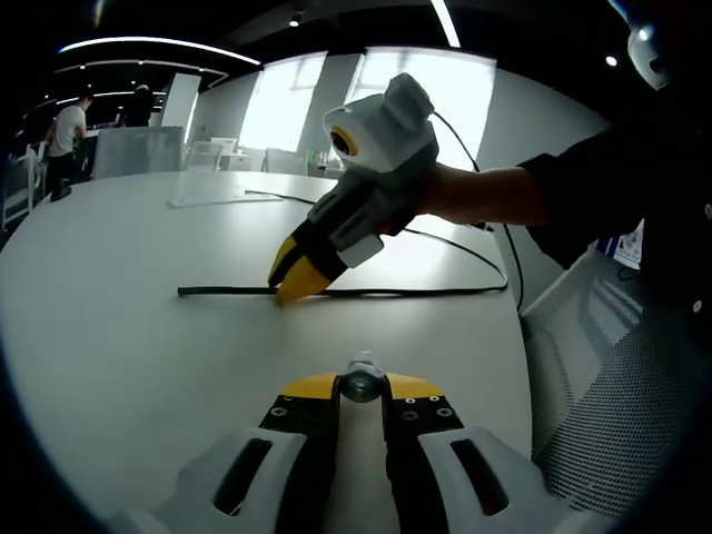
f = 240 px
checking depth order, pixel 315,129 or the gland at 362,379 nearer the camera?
The gland at 362,379
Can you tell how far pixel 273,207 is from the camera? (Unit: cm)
Approximately 47.9 centimeters
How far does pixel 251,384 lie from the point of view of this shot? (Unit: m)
Approximately 0.115 meters
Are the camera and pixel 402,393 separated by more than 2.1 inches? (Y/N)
Y
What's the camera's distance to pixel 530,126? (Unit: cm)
Approximately 160.1 centimeters
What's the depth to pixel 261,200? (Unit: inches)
Approximately 20.2 inches
